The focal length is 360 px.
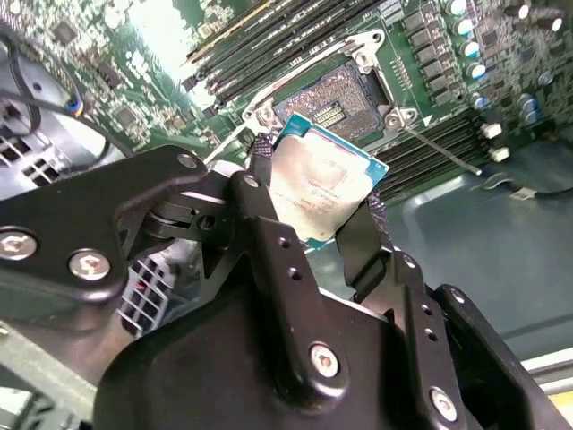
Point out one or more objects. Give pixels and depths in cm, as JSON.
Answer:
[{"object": "thin locking lever", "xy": [443, 150], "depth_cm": 25.1}, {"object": "cpu", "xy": [327, 198], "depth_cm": 14.8}]

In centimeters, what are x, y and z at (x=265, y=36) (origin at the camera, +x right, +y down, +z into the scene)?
(-1.2, -10.6, 21.1)

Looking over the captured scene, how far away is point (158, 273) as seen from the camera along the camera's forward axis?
33.0 cm

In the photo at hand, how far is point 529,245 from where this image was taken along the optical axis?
19.7cm

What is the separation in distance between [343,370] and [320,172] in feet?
0.297

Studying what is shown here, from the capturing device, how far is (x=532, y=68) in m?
0.220

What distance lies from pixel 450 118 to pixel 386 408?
219 millimetres

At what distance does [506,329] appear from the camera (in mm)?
171

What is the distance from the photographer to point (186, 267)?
0.338 meters

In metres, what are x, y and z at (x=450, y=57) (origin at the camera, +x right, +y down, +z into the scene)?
(0.102, -0.096, 0.217)

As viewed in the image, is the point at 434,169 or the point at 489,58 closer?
the point at 489,58

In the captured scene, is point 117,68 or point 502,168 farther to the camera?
point 502,168

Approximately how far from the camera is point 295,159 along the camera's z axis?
13.9cm

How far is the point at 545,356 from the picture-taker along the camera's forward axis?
14.6 cm

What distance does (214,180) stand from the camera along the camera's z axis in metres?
0.111

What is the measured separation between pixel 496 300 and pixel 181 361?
0.595 feet

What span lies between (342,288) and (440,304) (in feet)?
0.469

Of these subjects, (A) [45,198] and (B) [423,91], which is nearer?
(A) [45,198]
